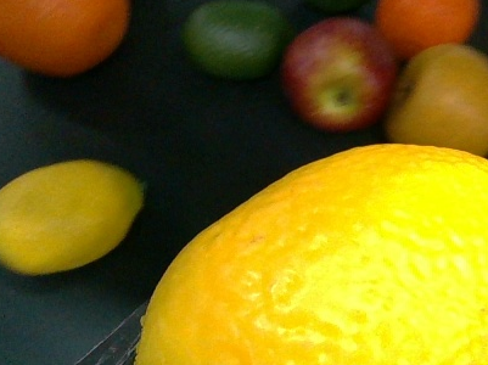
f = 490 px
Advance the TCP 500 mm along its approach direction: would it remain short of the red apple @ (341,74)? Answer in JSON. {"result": false}
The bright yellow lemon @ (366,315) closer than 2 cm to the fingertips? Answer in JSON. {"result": false}
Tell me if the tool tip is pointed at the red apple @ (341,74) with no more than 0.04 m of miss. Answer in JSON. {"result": true}
